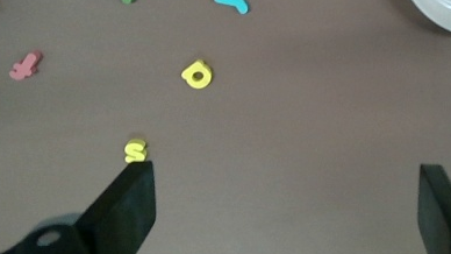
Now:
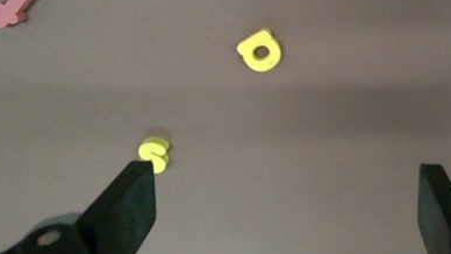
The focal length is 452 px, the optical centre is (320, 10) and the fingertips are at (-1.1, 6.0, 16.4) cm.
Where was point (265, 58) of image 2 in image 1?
[201, 79]
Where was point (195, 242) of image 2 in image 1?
[173, 207]
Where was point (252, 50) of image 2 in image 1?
[192, 75]
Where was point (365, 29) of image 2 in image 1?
[265, 54]
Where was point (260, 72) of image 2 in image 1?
[199, 88]
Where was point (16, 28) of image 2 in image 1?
[31, 78]
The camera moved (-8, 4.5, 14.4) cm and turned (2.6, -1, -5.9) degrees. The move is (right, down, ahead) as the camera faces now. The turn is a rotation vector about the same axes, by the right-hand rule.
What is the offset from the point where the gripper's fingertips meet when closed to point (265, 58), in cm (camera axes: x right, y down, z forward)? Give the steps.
In image 1: (201, 79)
Lens distortion: small
Without the rotation = (201, 79) rotated by (-2.6, 1, 5.9) degrees = (201, 87)
Shift in x = 201 - 265 = -64 px
Pixels from centre = 201 - 320 = -119 px
Depth = (focal length * move right - pixels from centre * move ahead) / shift = (452 * (-8) - (-119) * 14.4) / (-64) = (-3616 - (-1713.6)) / (-64) = -1902.4 / (-64) = 29.7 cm
Right of the camera = (x - centre x) * depth / focal length = (265 - 320) * 29.7 / 452 = -3.6 cm
Down from the camera = (y - centre y) * depth / focal length = (58 - 10) * 29.7 / 452 = 3.2 cm
Offset = (right, down, depth) - fingertips = (-3.6, 3.2, 29.7) - (-1.1, 6.0, 16.4) = (-2.5, -2.8, 13.3) cm
Would closing now pinch that exact spot? no
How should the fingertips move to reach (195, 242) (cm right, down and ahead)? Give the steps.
In image 1: (173, 207)
Lens distortion: small
Without the rotation = (173, 207) rotated by (-2.6, 1, 5.9) degrees = (158, 214)
Shift in x = 158 - 195 = -37 px
Pixels from centre = 158 - 320 = -162 px
Depth = (focal length * move right - pixels from centre * move ahead) / shift = (452 * (-8) - (-162) * 14.4) / (-37) = (-3616 - (-2332.8)) / (-37) = -1283.2 / (-37) = 34.7 cm
Right of the camera ≈ -9.6 cm
Down from the camera ≈ 18.1 cm
Offset = (right, down, depth) - fingertips = (-9.6, 18.1, 34.7) - (-1.1, 6.0, 16.4) = (-8.5, 12.1, 18.3) cm
Would closing now pinch that exact spot? no
